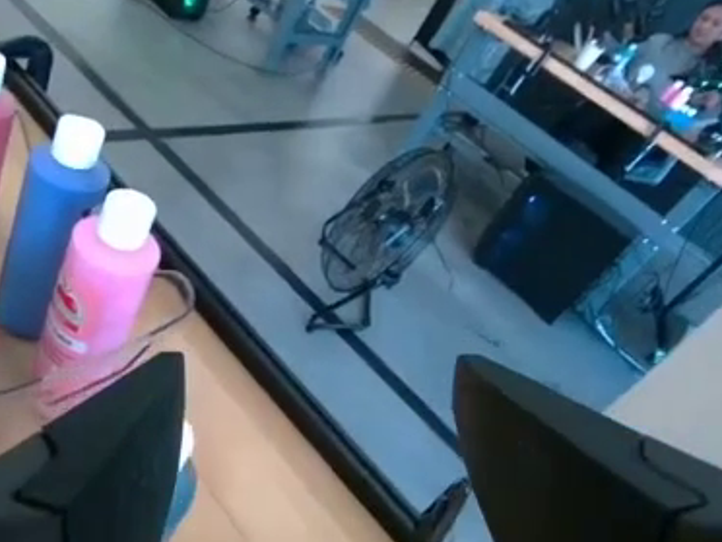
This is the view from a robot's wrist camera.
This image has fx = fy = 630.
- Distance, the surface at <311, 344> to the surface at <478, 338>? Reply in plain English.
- Straight line: 0.79 m.
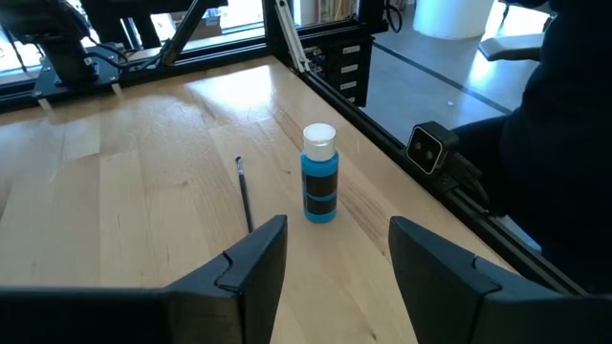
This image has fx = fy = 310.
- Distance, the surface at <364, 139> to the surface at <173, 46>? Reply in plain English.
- Straight line: 0.39 m.
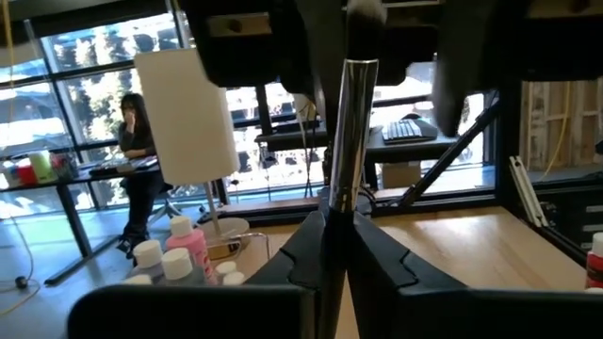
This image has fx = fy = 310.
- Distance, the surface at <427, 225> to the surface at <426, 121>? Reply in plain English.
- Straight line: 0.84 m.
